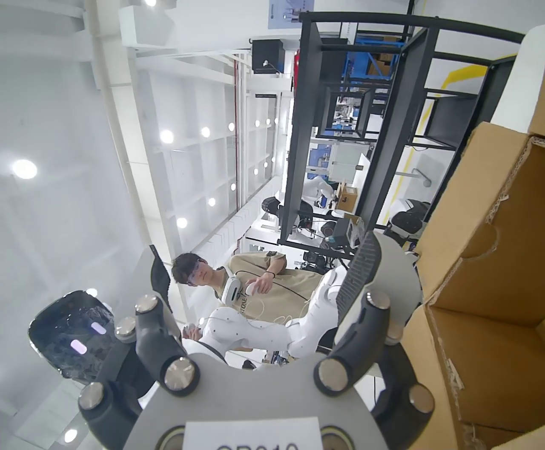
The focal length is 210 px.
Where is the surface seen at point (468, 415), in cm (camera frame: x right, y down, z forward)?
(18.9, 17.6, 16.2)

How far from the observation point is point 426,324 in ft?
0.829

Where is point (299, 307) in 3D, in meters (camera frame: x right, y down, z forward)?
(0.163, 0.392, 0.952)

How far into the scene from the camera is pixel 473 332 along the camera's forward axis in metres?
0.231

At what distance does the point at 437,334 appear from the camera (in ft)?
0.774

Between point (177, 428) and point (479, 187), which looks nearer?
point (177, 428)

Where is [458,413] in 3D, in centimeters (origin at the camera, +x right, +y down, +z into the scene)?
(18.2, 17.5, 16.6)

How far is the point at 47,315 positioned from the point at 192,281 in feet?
2.336

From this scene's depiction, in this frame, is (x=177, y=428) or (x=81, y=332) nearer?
(x=177, y=428)

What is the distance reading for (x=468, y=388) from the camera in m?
0.180

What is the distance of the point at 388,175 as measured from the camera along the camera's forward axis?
2.070 ft

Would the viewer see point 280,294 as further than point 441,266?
Yes

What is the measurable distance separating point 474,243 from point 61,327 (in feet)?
2.311

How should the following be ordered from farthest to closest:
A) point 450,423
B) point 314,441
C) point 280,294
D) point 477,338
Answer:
1. point 280,294
2. point 477,338
3. point 450,423
4. point 314,441

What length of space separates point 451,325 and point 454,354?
4.3cm

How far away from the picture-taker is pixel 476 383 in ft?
0.599

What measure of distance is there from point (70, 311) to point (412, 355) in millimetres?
643

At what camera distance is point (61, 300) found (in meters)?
0.425

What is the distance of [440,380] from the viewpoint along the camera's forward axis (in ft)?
0.649

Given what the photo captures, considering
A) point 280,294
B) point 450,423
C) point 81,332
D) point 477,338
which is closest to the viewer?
point 450,423

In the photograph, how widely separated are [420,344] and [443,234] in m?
0.145

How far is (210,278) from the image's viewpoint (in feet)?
3.613

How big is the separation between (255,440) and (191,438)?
0.59 inches
